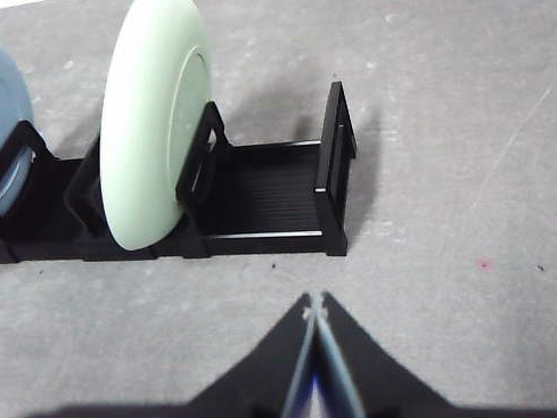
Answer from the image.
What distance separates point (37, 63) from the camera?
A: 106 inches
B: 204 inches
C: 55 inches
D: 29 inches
D
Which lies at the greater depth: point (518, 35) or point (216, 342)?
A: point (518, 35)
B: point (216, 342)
A
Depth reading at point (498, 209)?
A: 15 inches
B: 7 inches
A
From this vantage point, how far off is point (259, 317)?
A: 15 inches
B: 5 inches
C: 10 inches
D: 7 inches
A
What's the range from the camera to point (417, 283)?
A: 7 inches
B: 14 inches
B
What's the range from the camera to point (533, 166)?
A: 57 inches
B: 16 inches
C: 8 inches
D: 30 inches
B
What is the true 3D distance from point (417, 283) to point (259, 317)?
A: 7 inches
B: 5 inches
B
